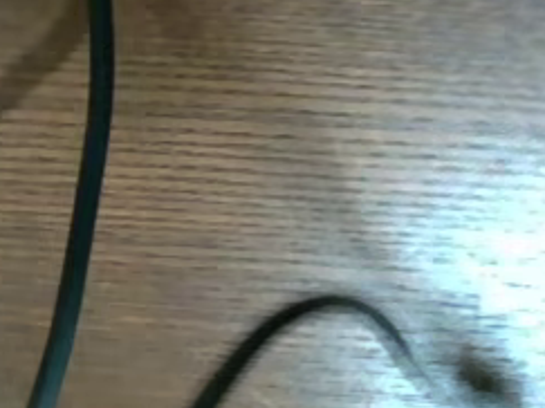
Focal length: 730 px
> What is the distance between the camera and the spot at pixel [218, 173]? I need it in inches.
5.4 inches.
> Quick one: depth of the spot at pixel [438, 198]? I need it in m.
0.141 metres.
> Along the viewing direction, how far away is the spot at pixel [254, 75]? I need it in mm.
128 millimetres.
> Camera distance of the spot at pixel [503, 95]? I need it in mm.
133 millimetres.
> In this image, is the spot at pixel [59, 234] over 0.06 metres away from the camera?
Yes.
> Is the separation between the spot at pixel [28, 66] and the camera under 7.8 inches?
Yes.
